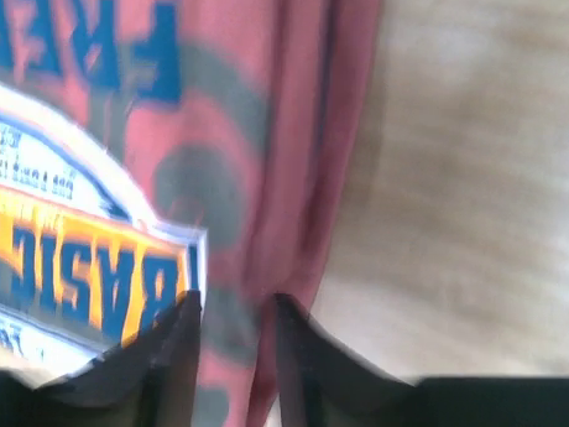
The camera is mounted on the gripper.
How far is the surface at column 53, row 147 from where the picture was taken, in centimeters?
15.2 cm
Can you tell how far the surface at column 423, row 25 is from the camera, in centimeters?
12.7 cm
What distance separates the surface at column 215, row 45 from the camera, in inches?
4.6 in
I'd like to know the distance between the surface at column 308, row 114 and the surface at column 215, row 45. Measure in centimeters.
2.8 cm
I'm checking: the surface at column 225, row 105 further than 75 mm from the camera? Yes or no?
Yes
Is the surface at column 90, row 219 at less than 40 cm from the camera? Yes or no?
Yes
